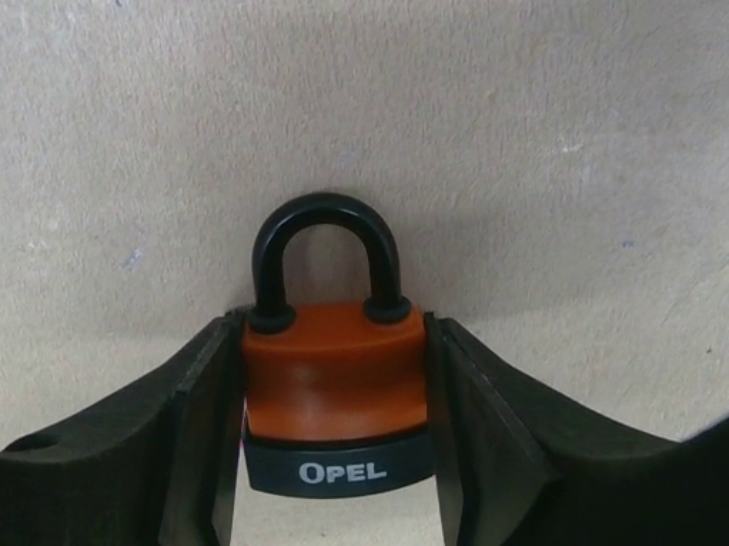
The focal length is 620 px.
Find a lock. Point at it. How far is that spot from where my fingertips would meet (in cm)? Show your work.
Where the fingertips would meet: pixel (338, 322), depth ~ 14.8 cm
Lock: pixel (337, 442), depth ~ 13.9 cm
Forward = object depth - fingertip depth = 13.9 - 14.8 = -0.9 cm
Right of the fingertips ~ 0.0 cm
Down from the fingertips ~ 2.6 cm
Distance = sqrt(forward**2 + right**2 + down**2) = sqrt((-0.9)**2 + 0.0**2 + 2.6**2) = 2.8 cm
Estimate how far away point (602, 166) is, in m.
0.14
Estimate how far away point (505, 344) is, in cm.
16.0
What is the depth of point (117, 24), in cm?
12.2
